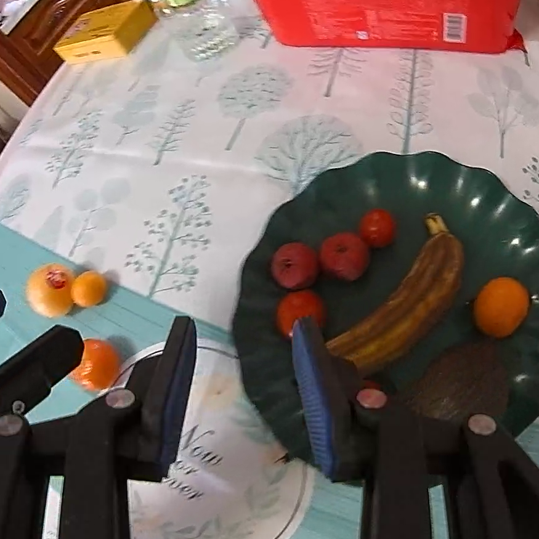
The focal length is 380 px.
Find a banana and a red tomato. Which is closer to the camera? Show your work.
Banana: pixel (387, 334), depth ~ 20.8 cm
Red tomato: pixel (377, 228), depth ~ 25.6 cm
Compare the depths: 20.8 < 25.6
Closer to the camera: banana
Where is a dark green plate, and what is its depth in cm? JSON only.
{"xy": [500, 231], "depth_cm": 22.8}
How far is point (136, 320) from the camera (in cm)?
32.5
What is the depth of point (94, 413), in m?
0.07
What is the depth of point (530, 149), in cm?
25.6
